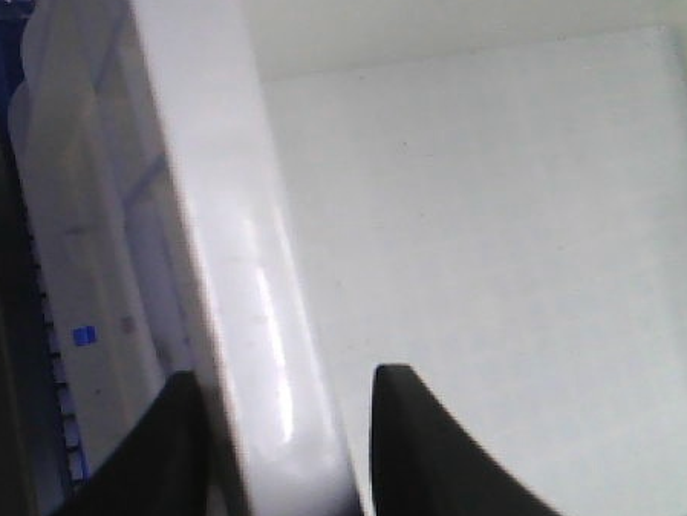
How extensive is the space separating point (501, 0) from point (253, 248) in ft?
0.860

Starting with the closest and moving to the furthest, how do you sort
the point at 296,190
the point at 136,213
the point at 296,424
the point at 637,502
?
the point at 296,424
the point at 136,213
the point at 296,190
the point at 637,502

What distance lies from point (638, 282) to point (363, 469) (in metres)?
0.201

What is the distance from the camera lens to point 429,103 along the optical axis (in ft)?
1.232

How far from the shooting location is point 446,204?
1.232 ft

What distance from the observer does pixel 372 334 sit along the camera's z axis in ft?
1.141

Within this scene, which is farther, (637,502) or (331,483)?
(637,502)

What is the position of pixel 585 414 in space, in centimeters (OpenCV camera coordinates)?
(12.0, 7.8, 39.2)

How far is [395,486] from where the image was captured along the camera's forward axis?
10.5 centimetres

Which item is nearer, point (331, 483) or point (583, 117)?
point (331, 483)

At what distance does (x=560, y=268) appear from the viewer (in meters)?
0.403

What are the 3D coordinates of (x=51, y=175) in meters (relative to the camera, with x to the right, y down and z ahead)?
(-0.107, -0.030, 0.272)

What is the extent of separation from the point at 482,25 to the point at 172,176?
0.284 meters

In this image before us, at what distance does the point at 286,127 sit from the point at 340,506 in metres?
0.256

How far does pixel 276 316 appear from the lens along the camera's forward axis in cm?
10.2

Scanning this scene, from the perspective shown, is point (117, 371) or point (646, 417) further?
point (646, 417)

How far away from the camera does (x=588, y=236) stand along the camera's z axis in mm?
415

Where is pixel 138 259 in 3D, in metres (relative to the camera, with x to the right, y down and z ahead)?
(-0.043, 0.000, 0.158)

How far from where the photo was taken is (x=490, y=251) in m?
0.385

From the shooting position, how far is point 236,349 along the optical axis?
0.099 meters

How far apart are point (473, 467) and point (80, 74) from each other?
14.1 centimetres

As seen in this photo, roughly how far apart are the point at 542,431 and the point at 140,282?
266 mm

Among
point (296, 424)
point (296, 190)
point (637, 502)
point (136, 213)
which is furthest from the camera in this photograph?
point (637, 502)
